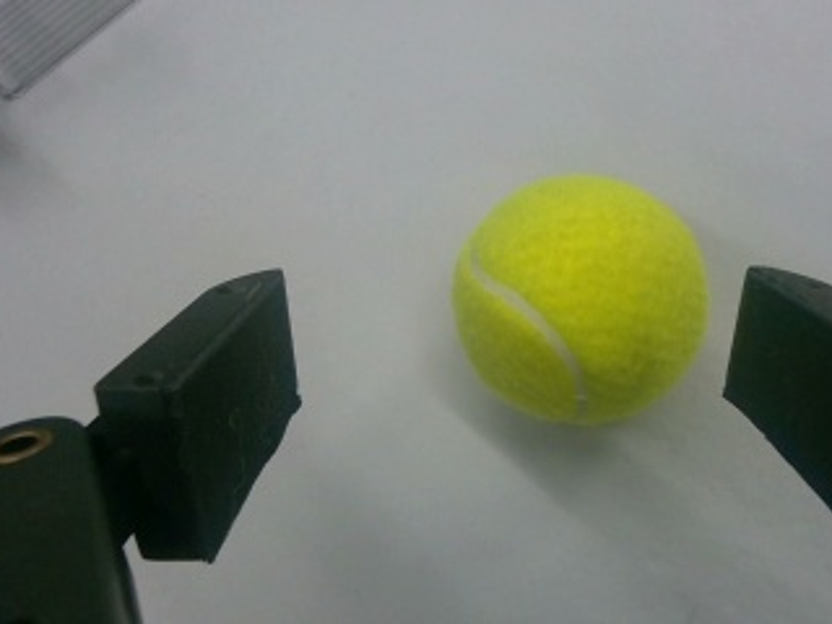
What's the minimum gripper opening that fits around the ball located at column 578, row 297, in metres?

About 0.060 m.

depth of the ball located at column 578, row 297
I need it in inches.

About 4.8 in.

